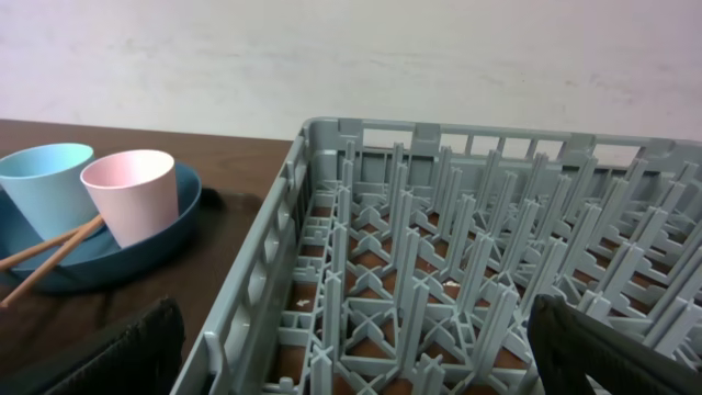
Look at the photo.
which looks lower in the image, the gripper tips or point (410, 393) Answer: point (410, 393)
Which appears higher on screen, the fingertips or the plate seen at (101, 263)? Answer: the plate seen at (101, 263)
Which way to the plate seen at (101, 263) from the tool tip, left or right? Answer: left
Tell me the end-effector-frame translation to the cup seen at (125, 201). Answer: left by 7.6 in / down by 2.4 in / forward by 8.0 in
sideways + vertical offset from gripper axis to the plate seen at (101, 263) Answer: left by 7.8 in / down by 3.8 in
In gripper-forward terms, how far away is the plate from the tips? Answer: 6.4 in
